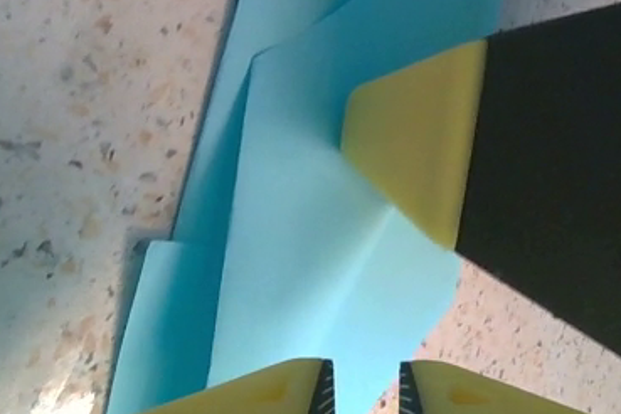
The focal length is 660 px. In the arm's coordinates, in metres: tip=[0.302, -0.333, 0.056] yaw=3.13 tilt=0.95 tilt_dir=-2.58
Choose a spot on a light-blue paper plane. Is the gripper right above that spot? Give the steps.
Light-blue paper plane: at (285, 263)
Spot straight below the gripper: (183, 327)
Gap right in the picture ≈ 0.026 m
Gap up in the picture ≈ 0.008 m
Picture right, in the arm's axes = (cos(yaw), sin(yaw)) = (cos(3.13), sin(3.13)) = (-1.000, 0.012)
Picture up, in the arm's axes = (-sin(yaw), cos(yaw)) = (-0.012, -1.000)
Move = gap right × picture right + gap up × picture up = 0.026 × (-1.000, 0.012) + 0.008 × (-0.012, -1.000) = (-0.026, -0.008) m
New position = tip + move = (0.302, -0.333) + (-0.026, -0.008) = (0.276, -0.341) m
Length of the move = √((-0.026)² + (-0.008)²) = 0.027 m
Lined up (within 0.02 m)? 0.027 ≥ 0.02, so no
